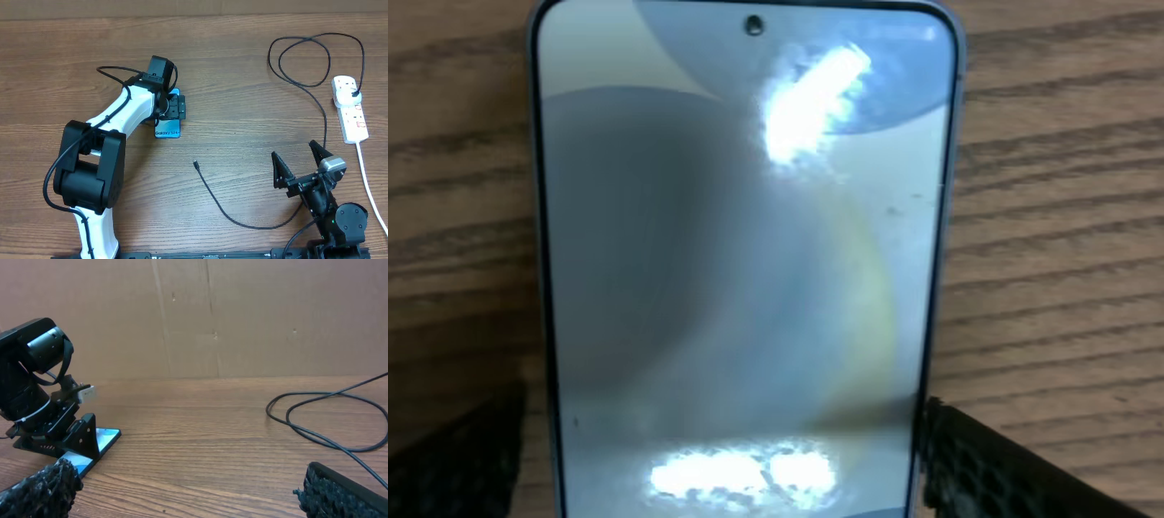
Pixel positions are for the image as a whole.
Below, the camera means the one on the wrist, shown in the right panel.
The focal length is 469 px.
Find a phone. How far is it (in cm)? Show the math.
Position in the image: (739, 289)
Edges: (541, 259), (940, 259)
Size in pixels = 940 - 541 = 399 px
Physical size ≈ 7.5 cm
Depth = focal length * physical size / size in pixels = 469 * 7.5 / 399 = 8.8 cm
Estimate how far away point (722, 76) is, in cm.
7.9
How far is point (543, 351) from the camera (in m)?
0.10
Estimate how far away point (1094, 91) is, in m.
0.10
